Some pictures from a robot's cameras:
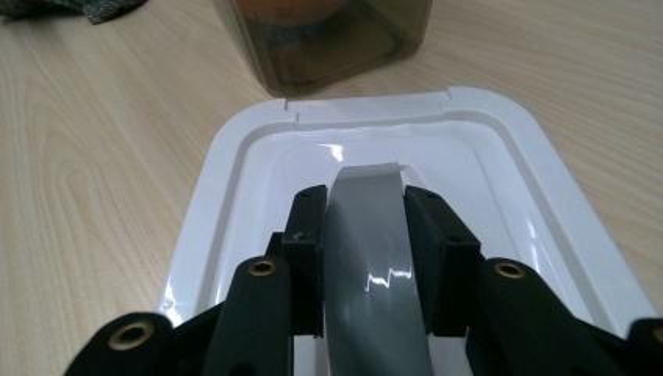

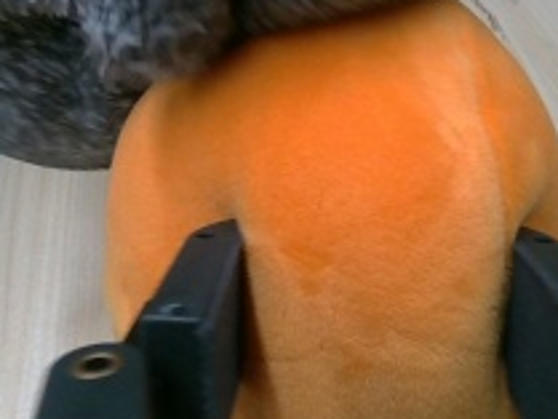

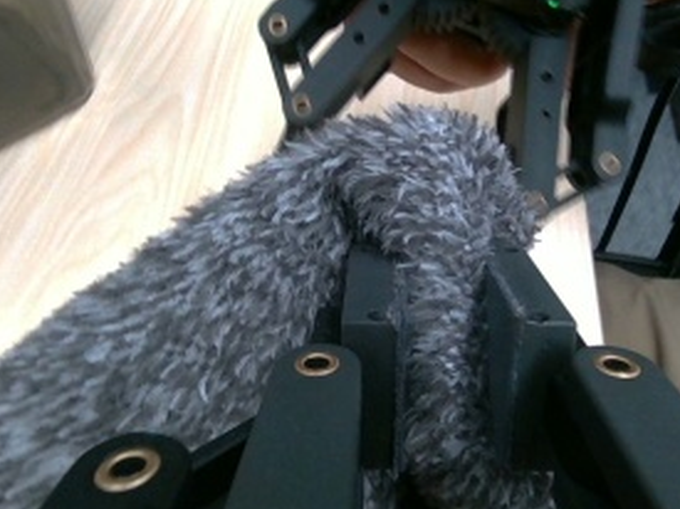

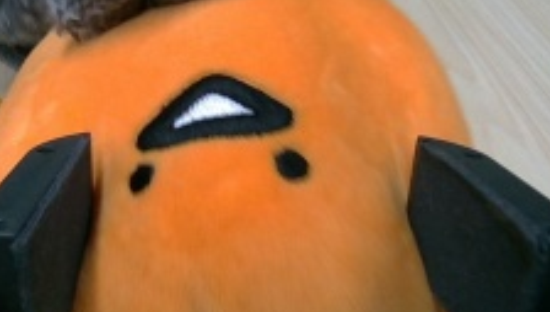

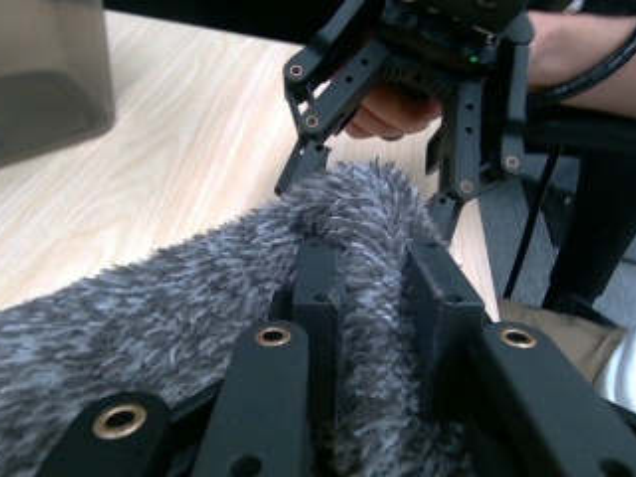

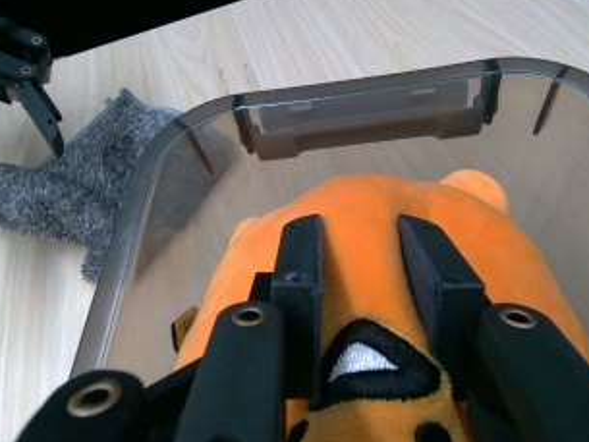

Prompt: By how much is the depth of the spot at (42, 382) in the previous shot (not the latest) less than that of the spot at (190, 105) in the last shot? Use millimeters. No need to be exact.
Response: 290 millimeters

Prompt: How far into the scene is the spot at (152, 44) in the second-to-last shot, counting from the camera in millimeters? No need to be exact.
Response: approximately 439 millimeters

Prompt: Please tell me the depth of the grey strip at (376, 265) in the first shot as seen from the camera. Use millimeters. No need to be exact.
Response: approximately 81 millimeters

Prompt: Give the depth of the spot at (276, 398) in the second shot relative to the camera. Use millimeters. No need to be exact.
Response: approximately 85 millimeters

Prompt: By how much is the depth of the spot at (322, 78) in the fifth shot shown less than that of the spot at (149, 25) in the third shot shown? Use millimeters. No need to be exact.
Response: 165 millimeters

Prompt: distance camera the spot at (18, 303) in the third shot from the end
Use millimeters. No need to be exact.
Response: approximately 62 millimeters

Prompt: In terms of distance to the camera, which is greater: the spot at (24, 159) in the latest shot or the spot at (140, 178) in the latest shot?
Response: the spot at (24, 159) in the latest shot

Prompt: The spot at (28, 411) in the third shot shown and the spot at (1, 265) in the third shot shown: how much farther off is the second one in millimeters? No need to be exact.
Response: approximately 182 millimeters

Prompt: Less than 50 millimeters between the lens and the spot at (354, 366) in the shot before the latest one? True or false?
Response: false

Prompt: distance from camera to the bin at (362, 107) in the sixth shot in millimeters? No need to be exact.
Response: approximately 157 millimeters

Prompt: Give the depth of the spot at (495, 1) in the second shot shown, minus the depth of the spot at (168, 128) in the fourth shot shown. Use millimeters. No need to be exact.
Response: 255 millimeters

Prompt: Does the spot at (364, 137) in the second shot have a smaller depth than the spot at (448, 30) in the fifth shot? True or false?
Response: true

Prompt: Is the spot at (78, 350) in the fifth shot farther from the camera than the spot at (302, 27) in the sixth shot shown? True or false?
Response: false

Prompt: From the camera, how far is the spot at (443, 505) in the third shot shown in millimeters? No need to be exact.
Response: approximately 77 millimeters

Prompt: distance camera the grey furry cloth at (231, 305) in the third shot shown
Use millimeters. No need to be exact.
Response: approximately 80 millimeters

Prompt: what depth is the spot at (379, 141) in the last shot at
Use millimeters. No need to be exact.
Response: approximately 168 millimeters

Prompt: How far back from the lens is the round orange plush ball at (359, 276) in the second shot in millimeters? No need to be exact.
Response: approximately 80 millimeters

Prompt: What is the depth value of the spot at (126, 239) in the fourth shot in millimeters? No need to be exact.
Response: approximately 89 millimeters

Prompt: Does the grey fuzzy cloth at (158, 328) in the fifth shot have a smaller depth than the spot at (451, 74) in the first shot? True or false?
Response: true

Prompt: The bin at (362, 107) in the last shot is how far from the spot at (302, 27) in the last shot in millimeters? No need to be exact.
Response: approximately 291 millimeters

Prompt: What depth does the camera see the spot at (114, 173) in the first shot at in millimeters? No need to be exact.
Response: approximately 201 millimeters

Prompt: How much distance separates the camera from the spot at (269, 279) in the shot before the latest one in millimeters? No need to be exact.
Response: approximately 99 millimeters

